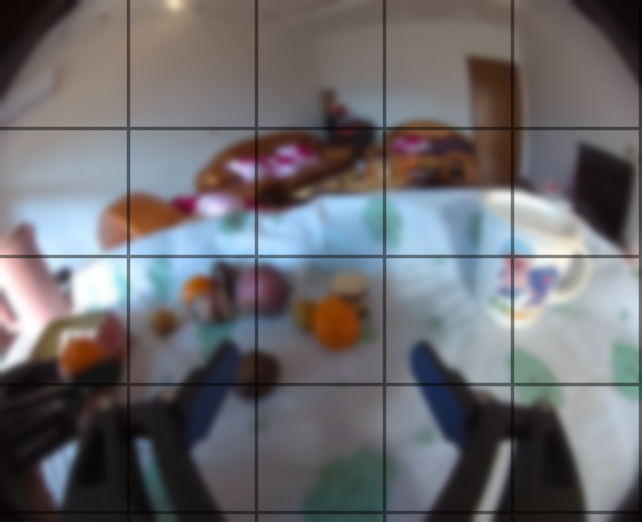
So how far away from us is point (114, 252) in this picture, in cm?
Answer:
approximately 29.5 cm
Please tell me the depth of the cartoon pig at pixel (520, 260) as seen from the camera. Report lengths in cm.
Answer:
approximately 13.0 cm
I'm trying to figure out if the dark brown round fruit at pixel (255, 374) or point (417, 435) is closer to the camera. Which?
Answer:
point (417, 435)
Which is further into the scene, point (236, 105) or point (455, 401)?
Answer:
point (236, 105)
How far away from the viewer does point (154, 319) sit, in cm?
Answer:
approximately 21.2 cm
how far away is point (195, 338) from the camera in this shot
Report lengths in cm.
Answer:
approximately 21.1 cm
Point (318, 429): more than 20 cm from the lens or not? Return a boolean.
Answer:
false
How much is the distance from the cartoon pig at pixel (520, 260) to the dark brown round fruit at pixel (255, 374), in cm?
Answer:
approximately 19.7 cm
